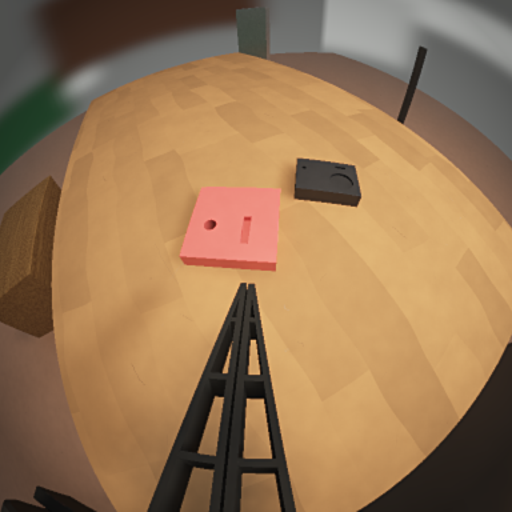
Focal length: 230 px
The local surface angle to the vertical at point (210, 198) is 90 degrees.
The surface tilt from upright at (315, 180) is 90 degrees.
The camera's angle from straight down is 30 degrees.
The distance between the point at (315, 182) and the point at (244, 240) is 5 in.
